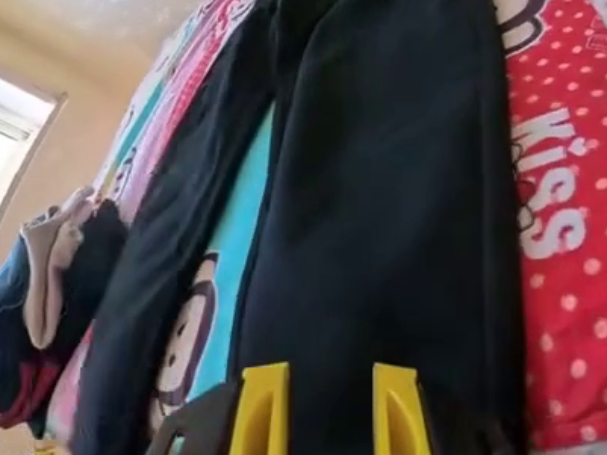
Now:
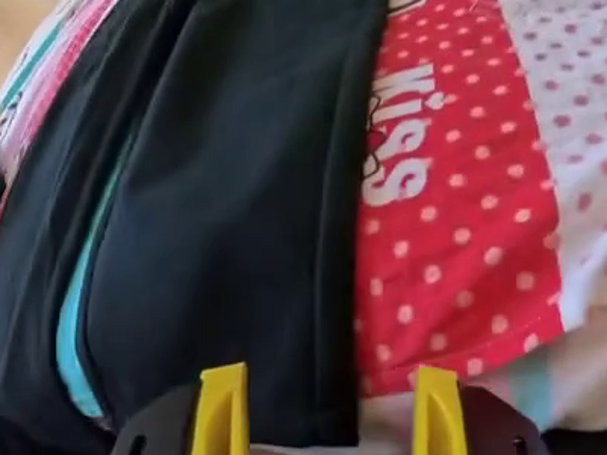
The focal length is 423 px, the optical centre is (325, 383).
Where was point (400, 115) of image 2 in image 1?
[545, 163]
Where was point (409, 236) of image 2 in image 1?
[575, 290]
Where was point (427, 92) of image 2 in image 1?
[567, 138]
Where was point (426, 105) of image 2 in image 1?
[569, 151]
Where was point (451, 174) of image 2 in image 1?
out of view
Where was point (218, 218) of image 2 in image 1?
[374, 273]
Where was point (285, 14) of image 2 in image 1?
[400, 60]
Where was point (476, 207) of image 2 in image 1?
out of view
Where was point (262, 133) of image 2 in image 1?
[406, 186]
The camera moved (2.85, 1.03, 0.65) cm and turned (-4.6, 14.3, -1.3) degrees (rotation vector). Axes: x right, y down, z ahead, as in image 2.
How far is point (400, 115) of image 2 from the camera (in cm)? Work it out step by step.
In image 1: (545, 163)
Lens distortion: too large to triangulate
Depth ~ 18.0 cm
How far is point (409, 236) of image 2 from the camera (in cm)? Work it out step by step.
In image 1: (575, 290)
Lens distortion: too large to triangulate
Depth ~ 16.3 cm
